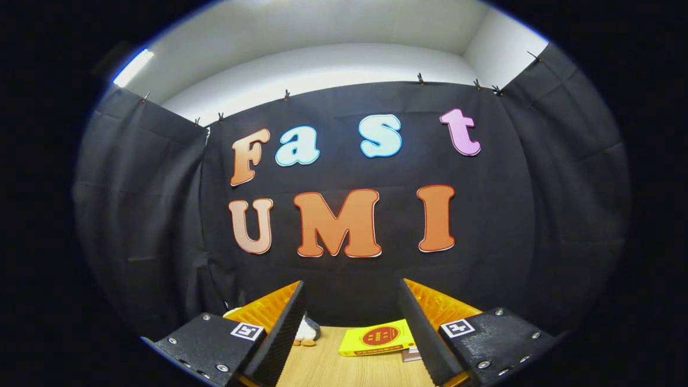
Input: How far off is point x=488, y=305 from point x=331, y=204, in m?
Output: 0.957
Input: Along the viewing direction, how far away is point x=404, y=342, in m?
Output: 0.384
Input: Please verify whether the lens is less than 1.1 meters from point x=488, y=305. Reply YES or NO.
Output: YES.
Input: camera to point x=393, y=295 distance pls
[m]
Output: 0.684
